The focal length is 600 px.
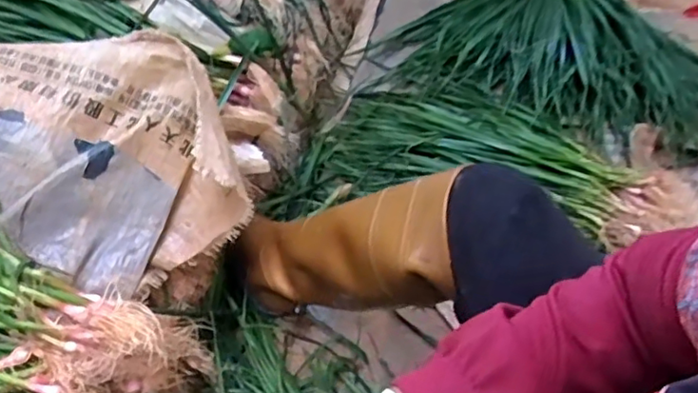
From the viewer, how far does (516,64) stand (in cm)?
129.5

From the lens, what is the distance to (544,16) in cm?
136.8

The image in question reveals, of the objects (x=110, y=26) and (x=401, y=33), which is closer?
(x=110, y=26)

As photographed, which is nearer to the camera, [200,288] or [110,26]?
[200,288]

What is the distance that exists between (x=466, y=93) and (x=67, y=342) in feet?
2.974

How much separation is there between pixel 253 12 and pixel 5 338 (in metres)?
0.632

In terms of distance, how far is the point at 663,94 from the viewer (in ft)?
4.205

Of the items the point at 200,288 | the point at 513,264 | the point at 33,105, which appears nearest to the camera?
the point at 513,264

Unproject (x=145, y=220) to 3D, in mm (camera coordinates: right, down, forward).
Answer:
(-230, 27, 655)

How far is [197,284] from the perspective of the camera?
0.734 metres

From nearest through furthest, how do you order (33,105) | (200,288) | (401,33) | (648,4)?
(33,105)
(200,288)
(401,33)
(648,4)

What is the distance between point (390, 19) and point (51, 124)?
3.318ft

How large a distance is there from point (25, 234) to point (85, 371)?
0.166 meters

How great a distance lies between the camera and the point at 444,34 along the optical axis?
1.360 meters

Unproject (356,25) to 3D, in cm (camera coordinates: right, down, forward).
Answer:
(1.2, -39.6, 142.6)

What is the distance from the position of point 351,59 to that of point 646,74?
584mm

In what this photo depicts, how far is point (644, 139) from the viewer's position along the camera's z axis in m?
1.260

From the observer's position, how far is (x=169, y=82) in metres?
0.683

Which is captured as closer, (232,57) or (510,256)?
(510,256)

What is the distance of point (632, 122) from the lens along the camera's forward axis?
1.260 metres

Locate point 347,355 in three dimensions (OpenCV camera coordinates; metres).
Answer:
(-0.003, 0.227, 0.851)

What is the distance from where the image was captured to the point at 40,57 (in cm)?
64.9

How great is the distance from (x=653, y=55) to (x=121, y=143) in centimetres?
111.3
